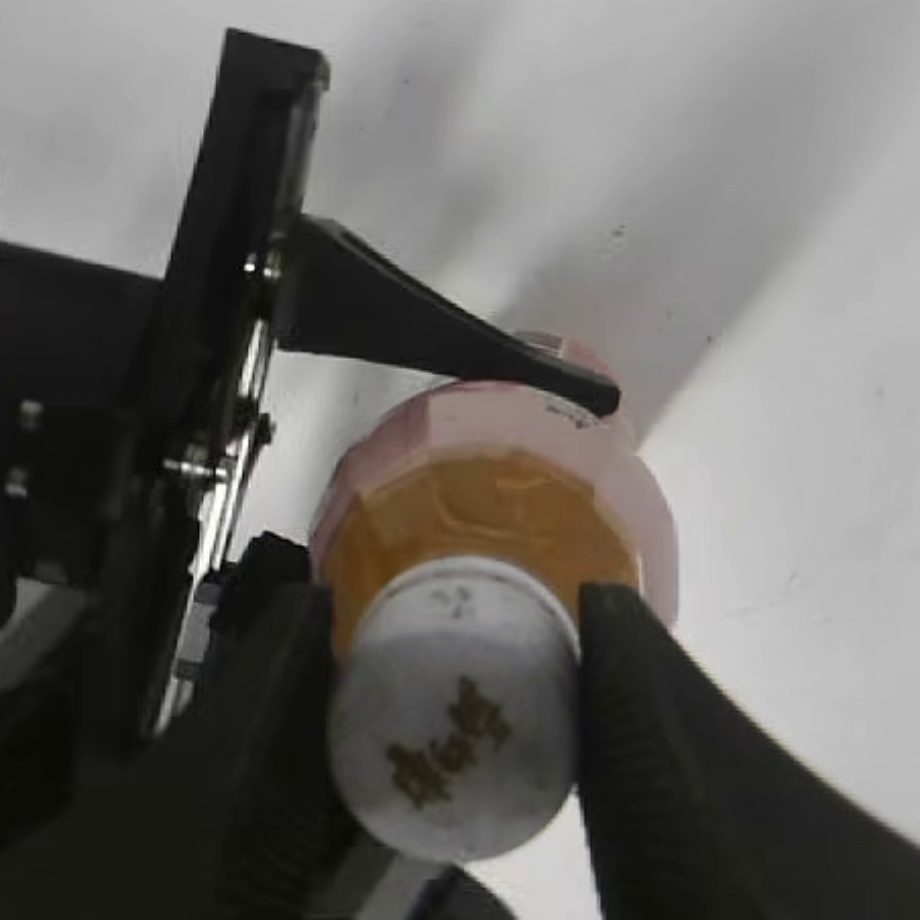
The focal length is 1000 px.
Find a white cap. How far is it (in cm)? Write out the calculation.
Position in the image: (452, 721)
Endpoints: (450, 861), (456, 558)
Apparent size = sqrt((456 - 450)^2 + (861 - 558)^2) = 303 px
Actual size: about 3.2 cm
Depth = focal length * actual size / apparent size = 1000 * 3.2 / 303 = 10.6 cm
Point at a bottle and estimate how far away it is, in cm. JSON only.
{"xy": [493, 497], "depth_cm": 14.1}
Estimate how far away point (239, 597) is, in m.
0.200
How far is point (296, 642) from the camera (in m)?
0.101
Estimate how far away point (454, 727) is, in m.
0.105
